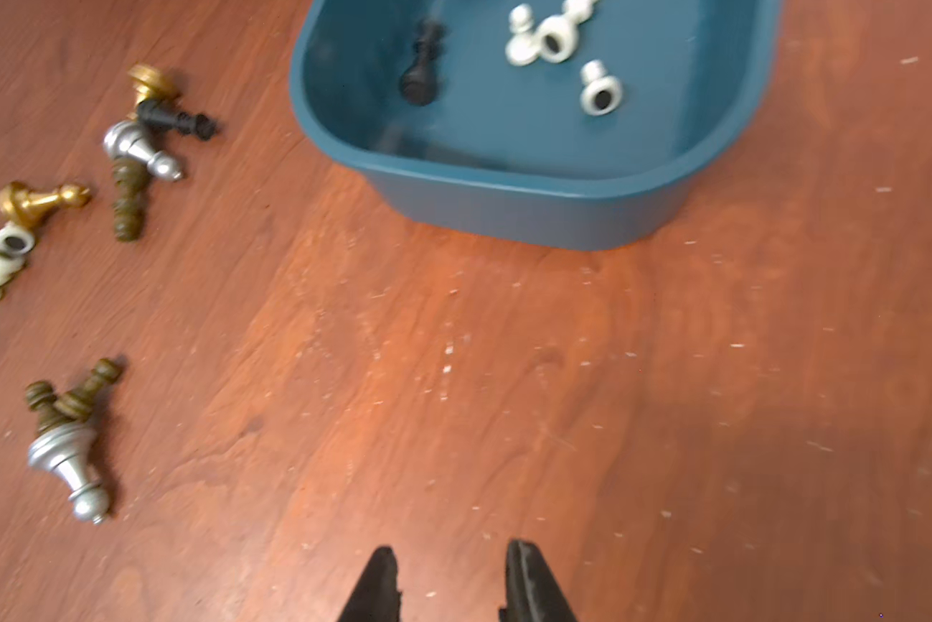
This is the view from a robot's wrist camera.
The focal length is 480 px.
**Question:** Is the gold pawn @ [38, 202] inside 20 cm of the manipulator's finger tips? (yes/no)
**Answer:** no

